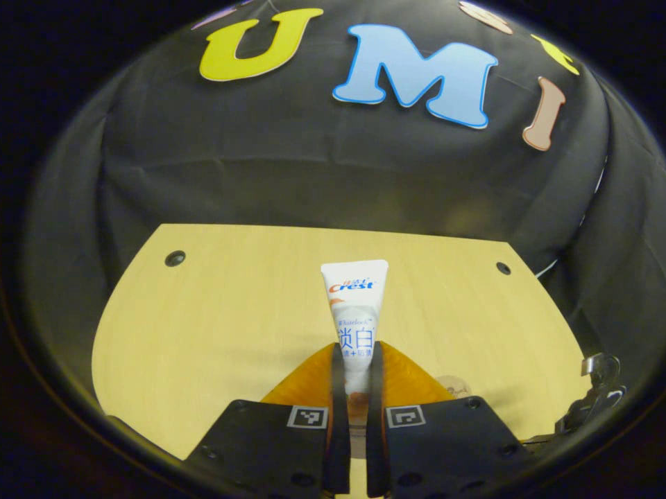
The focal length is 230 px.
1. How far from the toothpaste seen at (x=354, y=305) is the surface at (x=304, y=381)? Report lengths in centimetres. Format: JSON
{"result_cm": 6.5}
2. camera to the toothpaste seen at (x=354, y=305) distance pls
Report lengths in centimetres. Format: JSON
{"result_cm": 14.0}
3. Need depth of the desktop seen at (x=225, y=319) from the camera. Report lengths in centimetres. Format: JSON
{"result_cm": 33.5}
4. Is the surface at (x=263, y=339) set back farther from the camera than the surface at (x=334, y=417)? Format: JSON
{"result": true}
